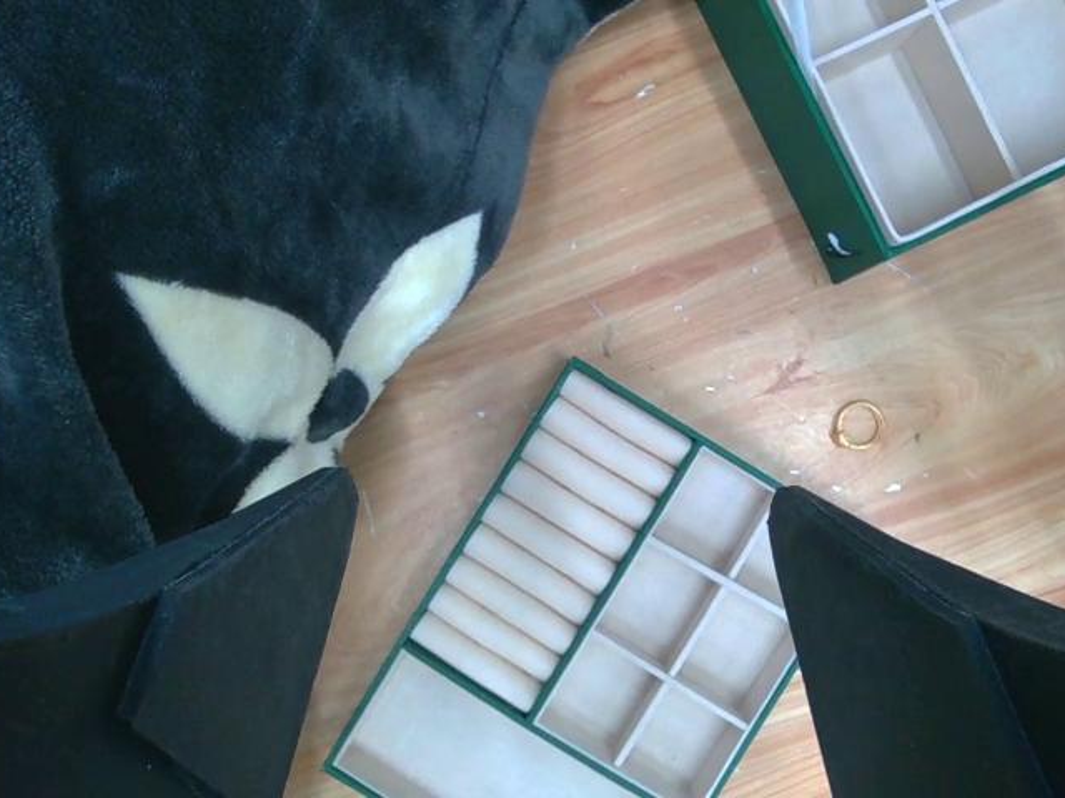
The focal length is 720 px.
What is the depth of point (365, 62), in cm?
20.7
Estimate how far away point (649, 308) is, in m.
0.34
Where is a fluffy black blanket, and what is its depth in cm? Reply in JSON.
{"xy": [185, 190], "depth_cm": 17.9}
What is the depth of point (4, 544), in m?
0.17
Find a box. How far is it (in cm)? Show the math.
Location: (588, 672)
Edge pixels: (447, 562), (747, 744)
Size in pixels = √((747 − 447)² + (744 − 562)²) = 351 px
Physical size ≈ 15.4 cm
Depth = focal length × physical size ÷ size in pixels = 720 × 15.4 ÷ 351 = 31.6 cm
